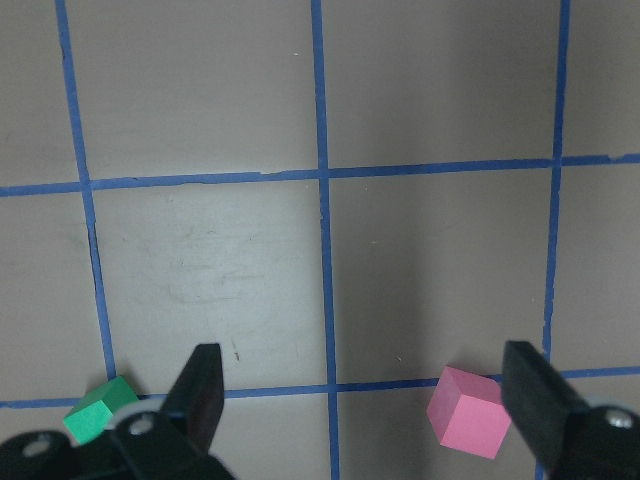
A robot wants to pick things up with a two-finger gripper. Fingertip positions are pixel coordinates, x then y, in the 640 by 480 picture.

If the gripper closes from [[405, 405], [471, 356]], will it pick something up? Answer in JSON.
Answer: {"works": false, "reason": "slips"}

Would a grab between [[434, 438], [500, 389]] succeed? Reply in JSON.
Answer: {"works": true}

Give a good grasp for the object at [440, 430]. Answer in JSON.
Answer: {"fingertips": [[431, 435], [500, 387]]}

